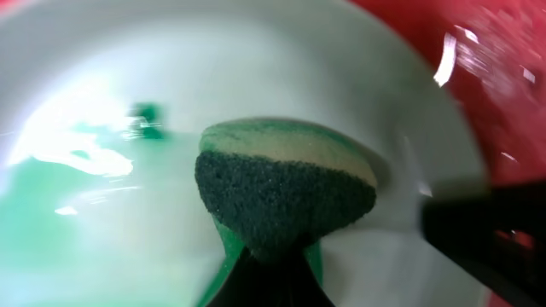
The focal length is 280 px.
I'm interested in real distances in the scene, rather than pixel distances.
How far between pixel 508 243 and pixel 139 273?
4.81 inches

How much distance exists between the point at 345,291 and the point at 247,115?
0.08 m

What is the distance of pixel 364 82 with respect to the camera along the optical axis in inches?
3.84

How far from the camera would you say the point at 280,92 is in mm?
93

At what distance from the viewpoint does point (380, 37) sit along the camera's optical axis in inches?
3.77

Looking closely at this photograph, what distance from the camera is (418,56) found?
100mm

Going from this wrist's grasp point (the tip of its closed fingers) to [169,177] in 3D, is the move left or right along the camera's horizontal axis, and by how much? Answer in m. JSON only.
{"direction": "left", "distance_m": 0.034}

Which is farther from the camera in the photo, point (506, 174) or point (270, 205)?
point (506, 174)

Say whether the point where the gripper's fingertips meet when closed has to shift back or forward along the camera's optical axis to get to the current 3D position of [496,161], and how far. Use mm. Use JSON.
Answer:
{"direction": "forward", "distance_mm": 20}

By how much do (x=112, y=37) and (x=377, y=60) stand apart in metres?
0.09

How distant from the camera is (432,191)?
10.9 cm

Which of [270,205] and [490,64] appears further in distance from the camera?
[490,64]

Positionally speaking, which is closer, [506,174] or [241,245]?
[241,245]

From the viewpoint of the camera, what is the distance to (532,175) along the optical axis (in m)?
0.12

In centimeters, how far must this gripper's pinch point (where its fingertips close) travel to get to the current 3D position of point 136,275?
4.8

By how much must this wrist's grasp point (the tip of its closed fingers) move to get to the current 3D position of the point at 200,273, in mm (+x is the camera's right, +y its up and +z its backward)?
(-26, -10, -6)

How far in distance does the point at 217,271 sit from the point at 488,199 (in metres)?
0.09

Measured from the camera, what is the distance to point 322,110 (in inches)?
3.79

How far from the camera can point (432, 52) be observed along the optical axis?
10.2cm

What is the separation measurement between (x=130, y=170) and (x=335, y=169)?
6.7 cm

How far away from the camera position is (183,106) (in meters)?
0.09

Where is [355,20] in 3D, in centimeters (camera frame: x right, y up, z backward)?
(2.8, 4.6, -9.4)

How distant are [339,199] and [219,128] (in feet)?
0.15

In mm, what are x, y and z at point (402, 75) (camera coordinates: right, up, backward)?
(46, 28, -99)

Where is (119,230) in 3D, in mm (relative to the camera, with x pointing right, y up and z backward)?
(-52, -26, -93)
